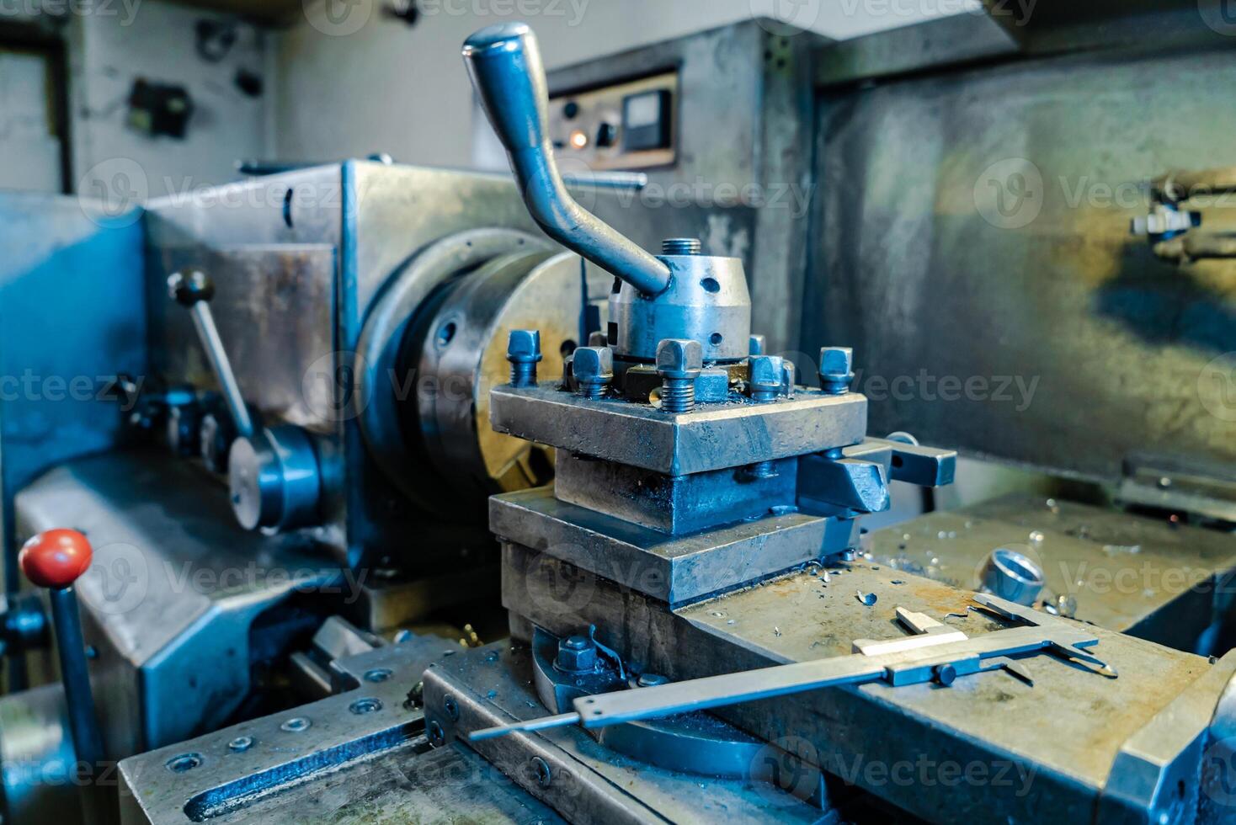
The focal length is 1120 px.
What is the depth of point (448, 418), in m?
0.862
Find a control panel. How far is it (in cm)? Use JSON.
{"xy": [618, 124], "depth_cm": 139.9}
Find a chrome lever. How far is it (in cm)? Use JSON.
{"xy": [533, 155], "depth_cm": 53.2}
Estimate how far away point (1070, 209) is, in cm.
108.8
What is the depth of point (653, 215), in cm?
118.3
